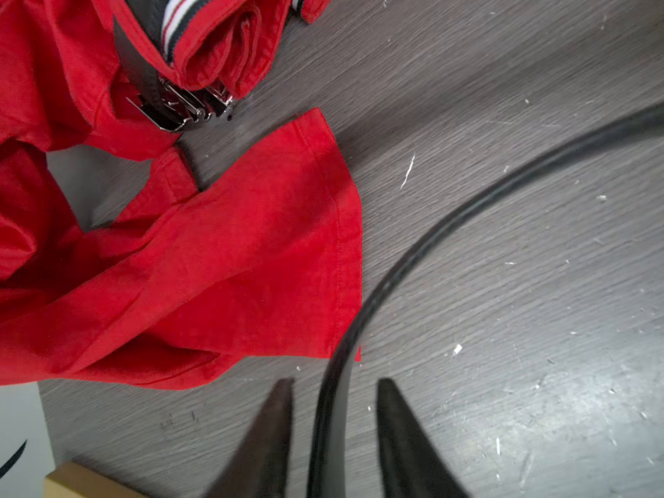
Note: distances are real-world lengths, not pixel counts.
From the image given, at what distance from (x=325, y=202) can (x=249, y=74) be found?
11.5 centimetres

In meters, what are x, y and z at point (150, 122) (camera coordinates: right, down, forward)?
(-0.144, -0.094, 0.216)

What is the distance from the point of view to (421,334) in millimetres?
191

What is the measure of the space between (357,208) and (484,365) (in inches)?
4.92

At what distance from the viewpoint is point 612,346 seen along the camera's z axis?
162 millimetres

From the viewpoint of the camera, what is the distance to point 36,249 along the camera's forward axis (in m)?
0.20

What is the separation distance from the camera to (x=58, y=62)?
0.19m

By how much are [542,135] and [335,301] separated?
0.17 m

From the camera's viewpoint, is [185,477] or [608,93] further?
[185,477]

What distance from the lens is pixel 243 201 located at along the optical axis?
0.630ft

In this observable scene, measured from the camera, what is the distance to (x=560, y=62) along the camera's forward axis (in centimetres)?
17.3

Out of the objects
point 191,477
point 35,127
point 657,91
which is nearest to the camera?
point 657,91

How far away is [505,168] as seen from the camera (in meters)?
0.18

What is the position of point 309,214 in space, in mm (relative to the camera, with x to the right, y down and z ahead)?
(-16, -23, 196)

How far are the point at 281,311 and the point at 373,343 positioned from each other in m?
0.07

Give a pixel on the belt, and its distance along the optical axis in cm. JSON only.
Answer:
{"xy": [141, 71], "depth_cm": 15.9}

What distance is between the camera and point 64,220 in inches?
9.47

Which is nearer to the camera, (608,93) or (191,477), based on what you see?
(608,93)
